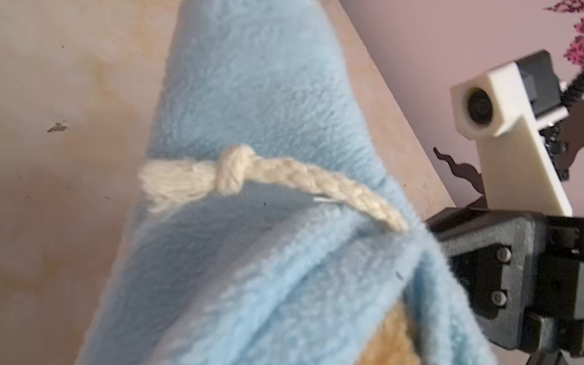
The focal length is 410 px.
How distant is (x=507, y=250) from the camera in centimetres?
19.1

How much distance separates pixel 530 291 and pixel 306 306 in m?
0.180

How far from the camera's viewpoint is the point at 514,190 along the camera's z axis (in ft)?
0.749

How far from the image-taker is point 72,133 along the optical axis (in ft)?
1.026

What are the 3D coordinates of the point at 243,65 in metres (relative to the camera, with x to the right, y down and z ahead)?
(-0.013, -0.028, 0.114)

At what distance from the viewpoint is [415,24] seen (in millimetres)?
784

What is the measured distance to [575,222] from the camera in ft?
0.633

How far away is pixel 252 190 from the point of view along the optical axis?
3.38 inches

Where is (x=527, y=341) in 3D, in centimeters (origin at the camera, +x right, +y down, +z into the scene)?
(11.8, 7.4, 19.2)

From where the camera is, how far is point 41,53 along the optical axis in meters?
0.335

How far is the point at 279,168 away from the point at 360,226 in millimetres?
21

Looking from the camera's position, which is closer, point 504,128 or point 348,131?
point 348,131

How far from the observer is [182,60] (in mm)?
115

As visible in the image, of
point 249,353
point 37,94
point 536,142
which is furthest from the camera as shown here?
point 37,94

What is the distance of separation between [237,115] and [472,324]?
0.070 metres

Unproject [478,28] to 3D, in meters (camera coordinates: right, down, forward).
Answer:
(0.315, -0.236, 0.711)

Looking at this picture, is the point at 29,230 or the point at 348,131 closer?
the point at 348,131

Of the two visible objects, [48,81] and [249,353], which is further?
[48,81]

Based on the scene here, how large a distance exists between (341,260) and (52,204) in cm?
26.6

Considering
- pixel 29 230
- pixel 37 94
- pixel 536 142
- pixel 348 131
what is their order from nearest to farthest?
pixel 348 131, pixel 536 142, pixel 29 230, pixel 37 94

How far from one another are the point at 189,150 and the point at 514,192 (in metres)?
0.199

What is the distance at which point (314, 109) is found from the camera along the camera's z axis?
4.27 inches

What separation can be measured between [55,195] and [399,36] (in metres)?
0.690
